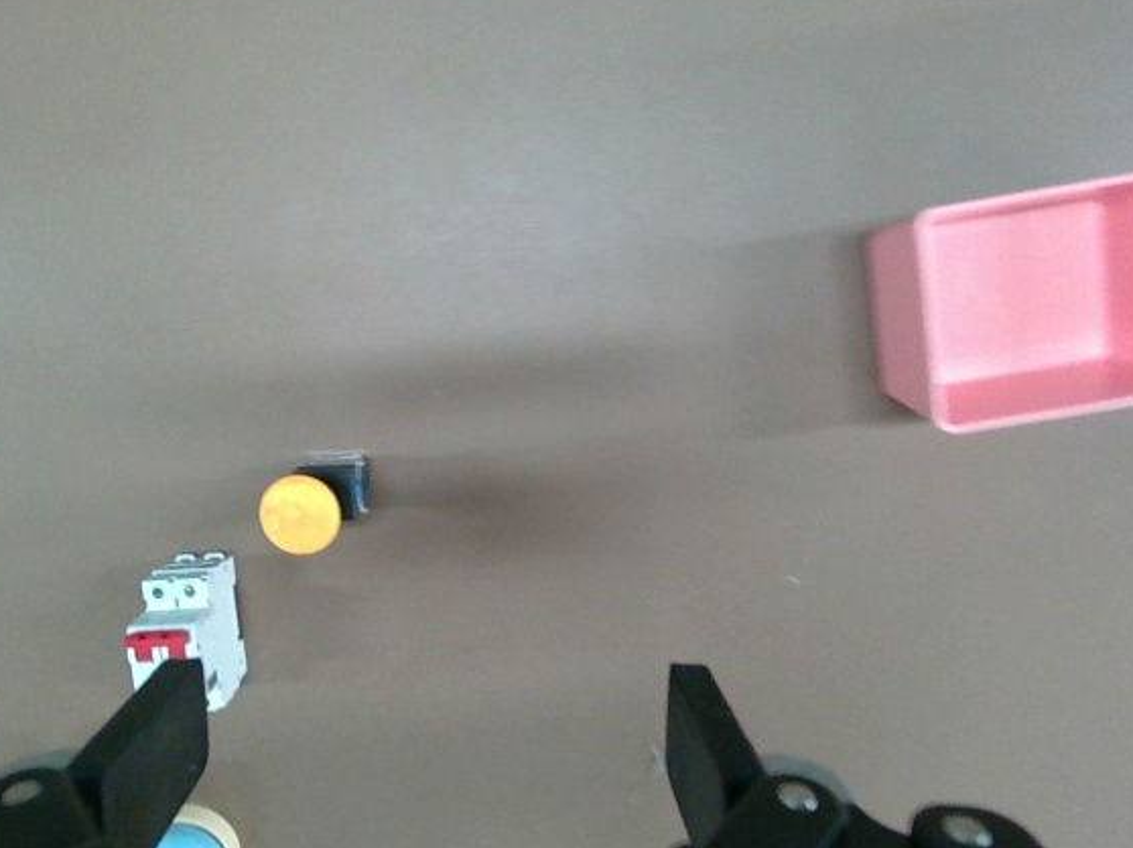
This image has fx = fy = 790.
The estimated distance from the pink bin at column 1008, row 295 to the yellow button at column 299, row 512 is 0.405 metres.
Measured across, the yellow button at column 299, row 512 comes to 0.039 metres.
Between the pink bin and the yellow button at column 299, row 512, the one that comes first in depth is the yellow button.
